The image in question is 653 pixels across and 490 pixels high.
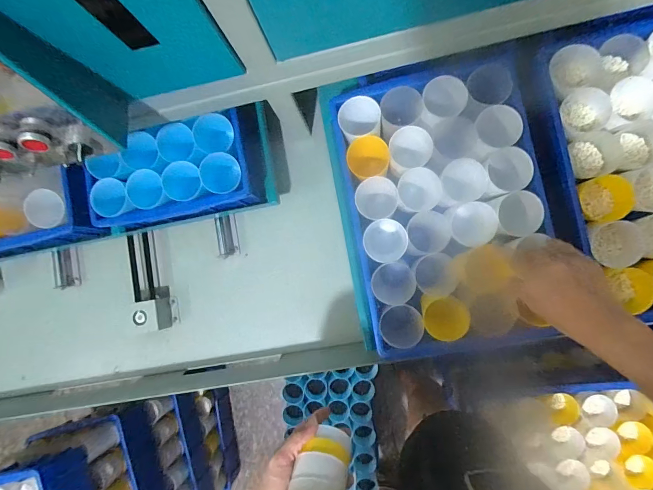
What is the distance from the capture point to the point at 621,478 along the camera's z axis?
707mm

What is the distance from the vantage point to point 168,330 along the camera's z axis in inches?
29.01

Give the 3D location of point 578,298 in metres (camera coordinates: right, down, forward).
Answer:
(0.258, 0.055, 0.370)

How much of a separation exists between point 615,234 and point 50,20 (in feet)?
2.40

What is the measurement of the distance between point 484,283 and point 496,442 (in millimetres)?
451

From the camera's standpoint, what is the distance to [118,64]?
42.8 cm

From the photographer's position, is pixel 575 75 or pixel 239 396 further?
pixel 239 396

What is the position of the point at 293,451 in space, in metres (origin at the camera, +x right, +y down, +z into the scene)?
(-0.036, 0.230, 0.401)

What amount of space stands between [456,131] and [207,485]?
46.26 inches

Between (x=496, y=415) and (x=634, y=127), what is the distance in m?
0.60

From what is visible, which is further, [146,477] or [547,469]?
[146,477]

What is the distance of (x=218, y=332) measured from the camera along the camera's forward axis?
2.548 feet

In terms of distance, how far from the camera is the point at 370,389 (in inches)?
40.04

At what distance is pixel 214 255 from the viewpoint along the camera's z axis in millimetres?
779

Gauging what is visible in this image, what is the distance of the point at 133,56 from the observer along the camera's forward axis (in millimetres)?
417

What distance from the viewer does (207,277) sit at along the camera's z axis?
78.2cm

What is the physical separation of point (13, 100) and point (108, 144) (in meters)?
0.10

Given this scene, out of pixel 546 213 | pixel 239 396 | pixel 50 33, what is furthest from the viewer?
pixel 239 396

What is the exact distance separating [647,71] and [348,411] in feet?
3.13

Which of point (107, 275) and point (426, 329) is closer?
point (426, 329)

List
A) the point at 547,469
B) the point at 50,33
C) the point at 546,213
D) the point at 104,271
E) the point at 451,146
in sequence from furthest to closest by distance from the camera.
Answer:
the point at 104,271, the point at 547,469, the point at 451,146, the point at 546,213, the point at 50,33

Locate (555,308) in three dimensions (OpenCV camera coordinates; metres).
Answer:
(0.243, 0.068, 0.383)

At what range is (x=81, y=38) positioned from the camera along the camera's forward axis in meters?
0.38
